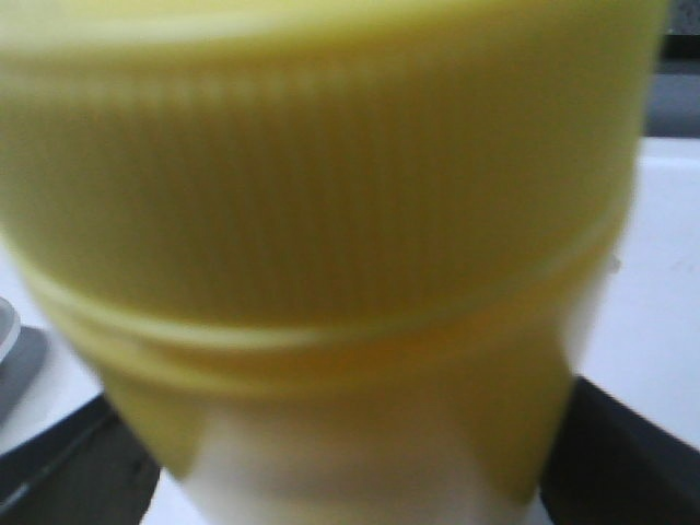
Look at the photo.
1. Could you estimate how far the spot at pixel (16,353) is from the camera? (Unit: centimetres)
About 22.4 centimetres.
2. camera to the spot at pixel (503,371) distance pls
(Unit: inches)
About 5.1 inches.
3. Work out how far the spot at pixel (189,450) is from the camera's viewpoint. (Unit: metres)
About 0.120 metres.
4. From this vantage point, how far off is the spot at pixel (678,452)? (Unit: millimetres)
About 81 millimetres.
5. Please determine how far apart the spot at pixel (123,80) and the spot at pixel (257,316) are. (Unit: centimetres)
About 5.2 centimetres.
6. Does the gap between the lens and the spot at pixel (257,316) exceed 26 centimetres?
No.
